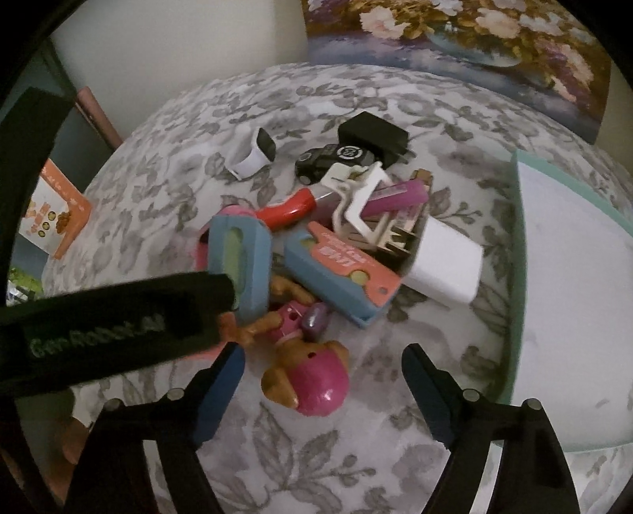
Which is the more faraway one, pixel (367, 83) or pixel (241, 417)?
pixel (367, 83)
what is distance of pixel (140, 206) to the camera
(Unit: centimeters) Just the number.
24.4
camera to pixel (339, 146) distance pls
(Unit: centimeters) Just the number.
17.3
Please determine how far apart pixel (367, 83) and pixel (241, 417) are. (Unit: centimeters) Just the number.
41.8
Can you tell how far pixel (363, 235) is from the camera? (Unit: centimeters) Just the number.
14.0
